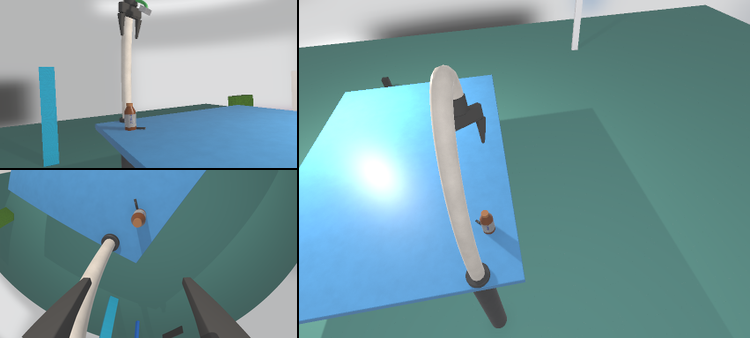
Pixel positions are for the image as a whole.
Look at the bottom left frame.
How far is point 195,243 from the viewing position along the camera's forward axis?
1.301 m

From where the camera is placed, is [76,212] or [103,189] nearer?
[103,189]

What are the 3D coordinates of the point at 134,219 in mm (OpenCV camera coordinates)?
(-50, -119, 395)

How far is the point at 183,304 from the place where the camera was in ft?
6.468

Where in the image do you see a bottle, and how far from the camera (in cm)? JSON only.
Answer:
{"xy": [138, 218], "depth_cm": 39.1}

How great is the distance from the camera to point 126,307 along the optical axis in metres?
2.022

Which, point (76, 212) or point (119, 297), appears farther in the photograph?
point (119, 297)

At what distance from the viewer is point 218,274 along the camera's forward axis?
157.7cm

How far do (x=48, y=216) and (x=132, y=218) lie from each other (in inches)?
56.83

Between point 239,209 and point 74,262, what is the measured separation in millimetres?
2270

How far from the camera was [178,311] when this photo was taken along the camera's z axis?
2.111 metres

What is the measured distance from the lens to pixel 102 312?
7.240 feet

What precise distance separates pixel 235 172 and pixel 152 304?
2.267m

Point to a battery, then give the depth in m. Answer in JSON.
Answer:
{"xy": [135, 203], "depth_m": 0.452}

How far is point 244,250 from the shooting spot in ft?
4.397

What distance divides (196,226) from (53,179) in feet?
4.204

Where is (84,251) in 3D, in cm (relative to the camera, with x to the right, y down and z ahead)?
(-82.0, -2.9, 137.0)

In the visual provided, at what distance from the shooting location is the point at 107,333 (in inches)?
51.56

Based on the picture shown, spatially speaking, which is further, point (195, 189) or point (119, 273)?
point (119, 273)
